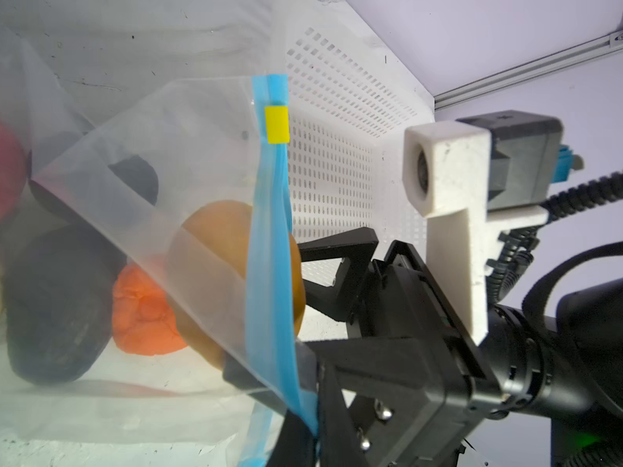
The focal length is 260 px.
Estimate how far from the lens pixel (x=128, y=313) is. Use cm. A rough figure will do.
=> 17 cm.
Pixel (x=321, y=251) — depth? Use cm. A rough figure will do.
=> 16 cm.
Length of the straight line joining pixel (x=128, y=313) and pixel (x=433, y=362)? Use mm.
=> 176 mm.
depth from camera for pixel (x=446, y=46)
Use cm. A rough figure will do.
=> 56 cm.
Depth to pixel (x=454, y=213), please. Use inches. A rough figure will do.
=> 4 in.
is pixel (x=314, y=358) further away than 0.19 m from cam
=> No.
